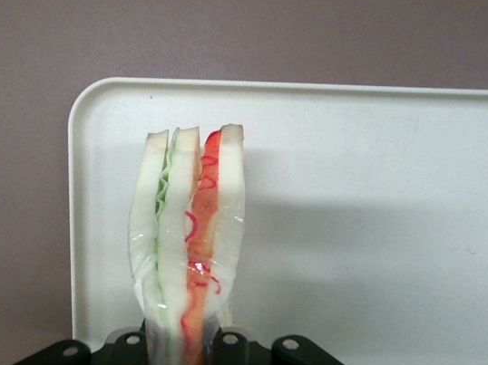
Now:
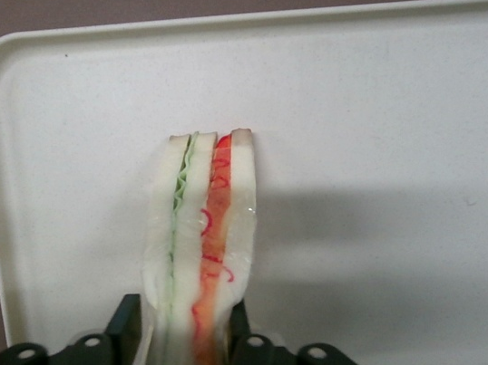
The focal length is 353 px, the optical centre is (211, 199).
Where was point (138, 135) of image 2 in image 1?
hidden
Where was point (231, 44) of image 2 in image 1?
[290, 104]
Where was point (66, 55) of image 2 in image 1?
[151, 97]
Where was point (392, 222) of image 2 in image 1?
[406, 262]
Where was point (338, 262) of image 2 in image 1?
[358, 290]
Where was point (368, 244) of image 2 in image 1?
[384, 278]
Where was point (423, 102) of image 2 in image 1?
[441, 167]
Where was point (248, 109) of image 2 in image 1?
[298, 158]
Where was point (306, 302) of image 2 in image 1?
[327, 320]
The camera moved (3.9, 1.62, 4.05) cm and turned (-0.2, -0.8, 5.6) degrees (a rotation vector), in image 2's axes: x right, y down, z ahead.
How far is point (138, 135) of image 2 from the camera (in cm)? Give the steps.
In image 1: hidden, so can't triangulate
Estimated depth ≈ 20.4 cm
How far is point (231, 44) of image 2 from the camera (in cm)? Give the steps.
In image 1: (290, 104)
Lens distortion: small
Corrected for the turn = (290, 104) rotated by (0.2, 0.8, -5.6) degrees = (286, 95)
Shift in x = 286 - 231 = 55 px
Pixels from centre = 286 - 211 = 75 px
Depth = (focal length · move right - pixels from centre · move ahead) / shift = (353 · 3.9 - 75 · 4.05) / 55 = (1376.7 - 303.75) / 55 = 1072.95 / 55 = 19.5 cm
